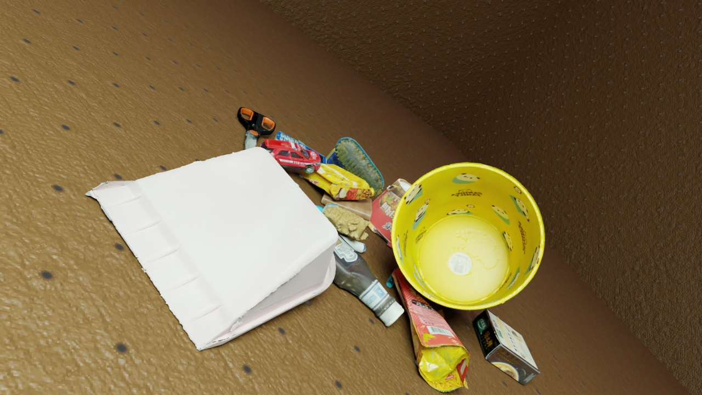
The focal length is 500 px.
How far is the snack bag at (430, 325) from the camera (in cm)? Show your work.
Edges: (400, 270), (434, 388)
True size ~ 19.3 cm
Size in pixels = sqrt((434 - 400)**2 + (388 - 270)**2) = 123 px
Depth = focal length * true size / size in pixels = 500 * 19.3 / 123 = 78.5 cm
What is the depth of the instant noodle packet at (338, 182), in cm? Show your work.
Edges: (301, 173), (374, 193)
True size ~ 15.0 cm
Size in pixels = sqrt((374 - 301)**2 + (193 - 173)**2) = 76 px
Depth = focal length * true size / size in pixels = 500 * 15.0 / 76 = 98.7 cm
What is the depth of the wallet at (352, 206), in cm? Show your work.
Edges: (323, 195), (371, 212)
True size ~ 10.3 cm
Size in pixels = sqrt((371 - 323)**2 + (212 - 195)**2) = 51 px
Depth = focal length * true size / size in pixels = 500 * 10.3 / 51 = 101.0 cm
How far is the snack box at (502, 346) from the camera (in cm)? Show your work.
Edges: (473, 323), (539, 372)
True size ~ 15.9 cm
Size in pixels = sqrt((539 - 473)**2 + (372 - 323)**2) = 82 px
Depth = focal length * true size / size in pixels = 500 * 15.9 / 82 = 97.0 cm
